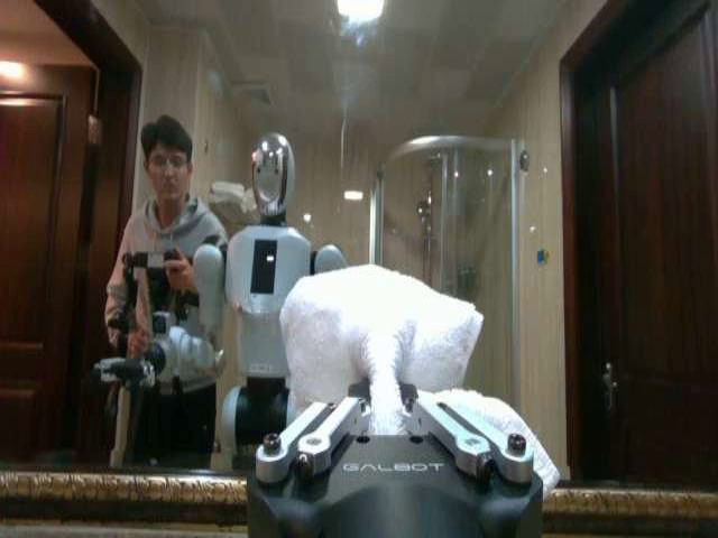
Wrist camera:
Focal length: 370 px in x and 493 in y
how far the surface at (77, 367) from the surface at (9, 418)
0.21 m

Tell me how far into the scene the surface at (263, 371) sits, measured from the camera.
1.11 m

Distance, the surface at (17, 117) to the surface at (99, 235)?
0.42 m

is the surface at (9, 418) further away than 0.7 m from cam
yep

